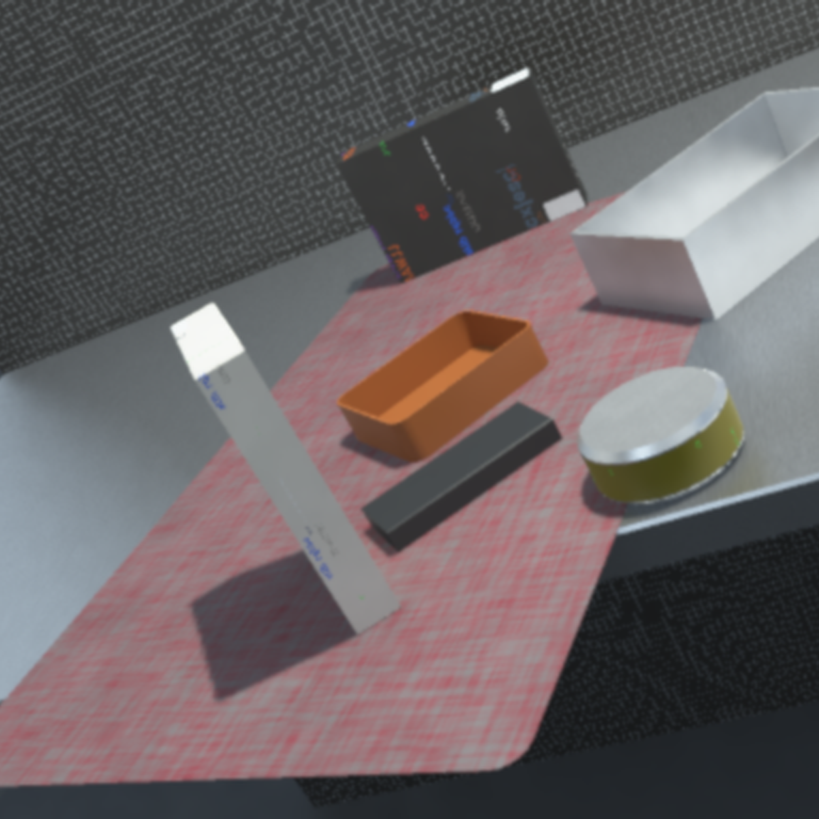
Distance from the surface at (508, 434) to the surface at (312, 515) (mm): 158
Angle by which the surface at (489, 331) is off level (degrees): 90
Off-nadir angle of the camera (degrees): 67
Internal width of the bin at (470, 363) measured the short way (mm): 97
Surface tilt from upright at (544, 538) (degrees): 90
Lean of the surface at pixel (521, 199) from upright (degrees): 0
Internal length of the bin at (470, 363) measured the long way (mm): 120
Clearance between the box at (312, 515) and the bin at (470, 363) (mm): 68
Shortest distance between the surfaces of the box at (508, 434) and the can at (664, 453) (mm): 49
